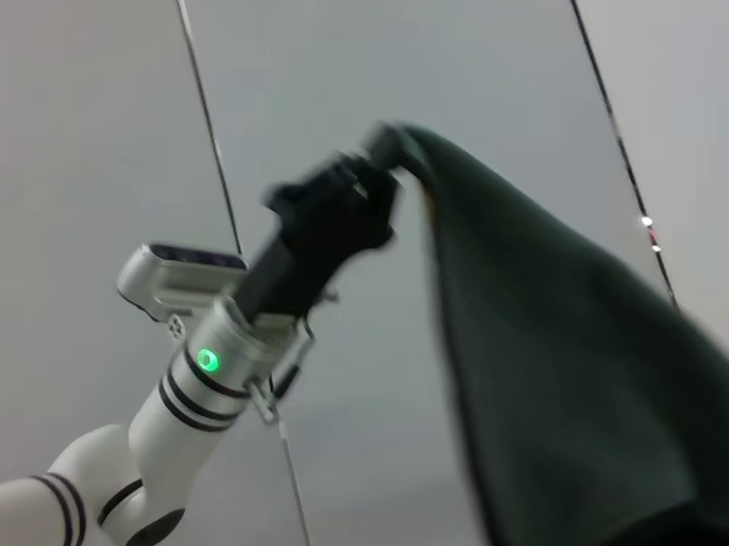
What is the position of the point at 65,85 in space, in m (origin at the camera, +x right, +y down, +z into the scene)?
(-0.262, -0.164, 0.777)

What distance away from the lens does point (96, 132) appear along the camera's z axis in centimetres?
77.5

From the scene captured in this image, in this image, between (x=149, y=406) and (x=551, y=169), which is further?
(x=551, y=169)

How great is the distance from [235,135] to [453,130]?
8.25 inches

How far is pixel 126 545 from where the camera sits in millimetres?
564

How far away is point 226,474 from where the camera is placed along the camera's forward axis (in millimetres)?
727

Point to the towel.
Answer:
[564, 384]

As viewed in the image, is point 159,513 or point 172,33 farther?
point 172,33

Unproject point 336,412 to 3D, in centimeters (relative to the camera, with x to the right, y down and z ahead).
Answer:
(-2.5, 12.2, 75.8)

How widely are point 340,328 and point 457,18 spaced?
336 millimetres

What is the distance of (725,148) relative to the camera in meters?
0.74

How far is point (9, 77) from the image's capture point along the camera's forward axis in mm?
768

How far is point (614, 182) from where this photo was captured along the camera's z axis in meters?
0.87

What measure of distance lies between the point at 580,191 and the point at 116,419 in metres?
0.48

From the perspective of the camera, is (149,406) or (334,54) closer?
(149,406)

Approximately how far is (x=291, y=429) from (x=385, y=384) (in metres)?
0.09

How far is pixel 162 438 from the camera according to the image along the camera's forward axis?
55.0 cm

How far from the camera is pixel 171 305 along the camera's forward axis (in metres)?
0.59
